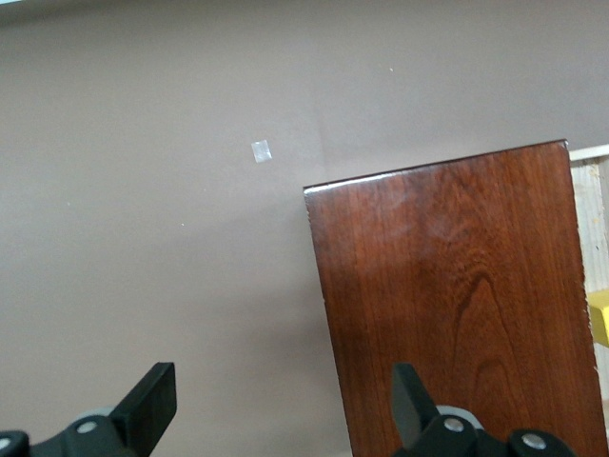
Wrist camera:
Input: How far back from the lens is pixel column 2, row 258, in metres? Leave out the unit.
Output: 0.577
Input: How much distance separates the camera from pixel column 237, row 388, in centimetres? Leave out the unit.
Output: 58.4
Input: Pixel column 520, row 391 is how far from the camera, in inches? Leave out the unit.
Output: 14.4
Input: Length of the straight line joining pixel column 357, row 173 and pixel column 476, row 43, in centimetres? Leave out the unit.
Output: 25.9
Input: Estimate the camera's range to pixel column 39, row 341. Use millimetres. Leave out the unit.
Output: 585
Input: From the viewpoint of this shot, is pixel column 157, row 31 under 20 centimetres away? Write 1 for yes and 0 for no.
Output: 0
